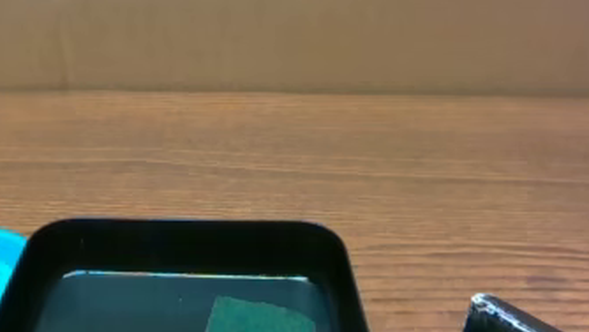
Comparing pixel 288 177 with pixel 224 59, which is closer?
pixel 288 177

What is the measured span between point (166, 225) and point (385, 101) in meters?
0.35

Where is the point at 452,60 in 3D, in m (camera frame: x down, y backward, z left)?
(-0.113, -0.640, -0.163)

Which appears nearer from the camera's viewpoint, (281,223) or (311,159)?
(281,223)

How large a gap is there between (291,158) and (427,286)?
0.17 metres

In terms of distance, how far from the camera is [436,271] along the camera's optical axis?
1.326 ft

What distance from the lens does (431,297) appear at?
1.254ft

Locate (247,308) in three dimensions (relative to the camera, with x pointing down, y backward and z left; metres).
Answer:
(0.076, -0.318, 0.026)

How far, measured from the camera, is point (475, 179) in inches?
20.07

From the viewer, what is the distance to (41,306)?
0.33 meters

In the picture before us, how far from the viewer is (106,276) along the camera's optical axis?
36.0 centimetres

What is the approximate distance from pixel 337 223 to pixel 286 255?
8.0 cm

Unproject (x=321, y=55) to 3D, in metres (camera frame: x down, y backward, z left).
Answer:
(-0.118, -0.622, -0.027)

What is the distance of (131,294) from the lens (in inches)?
13.81

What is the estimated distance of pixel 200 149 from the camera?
520 millimetres

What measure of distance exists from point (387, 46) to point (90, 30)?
315 millimetres

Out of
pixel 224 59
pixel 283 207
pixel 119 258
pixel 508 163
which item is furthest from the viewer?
pixel 224 59

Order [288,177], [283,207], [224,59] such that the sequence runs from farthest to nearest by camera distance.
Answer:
1. [224,59]
2. [288,177]
3. [283,207]

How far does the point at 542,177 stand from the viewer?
518 mm

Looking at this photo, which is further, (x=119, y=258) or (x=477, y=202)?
(x=477, y=202)

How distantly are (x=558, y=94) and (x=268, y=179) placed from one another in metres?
0.37

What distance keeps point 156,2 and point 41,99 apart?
167 millimetres

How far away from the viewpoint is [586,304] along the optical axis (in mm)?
391
